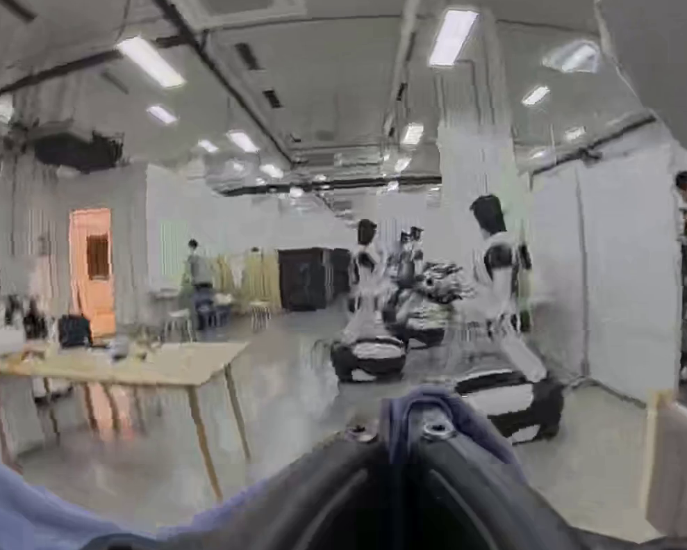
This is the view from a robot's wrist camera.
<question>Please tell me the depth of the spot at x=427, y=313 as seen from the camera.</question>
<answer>196.6 inches</answer>
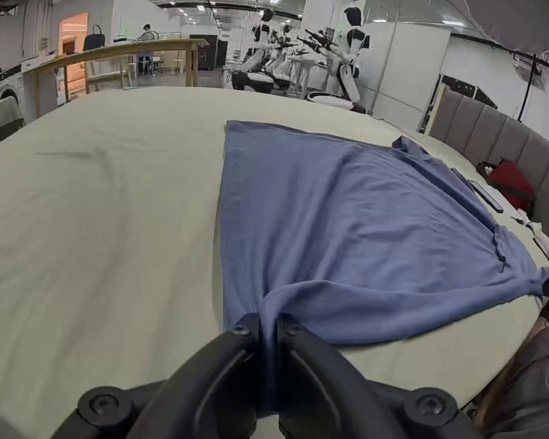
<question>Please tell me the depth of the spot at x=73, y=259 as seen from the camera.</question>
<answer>5.3 inches</answer>
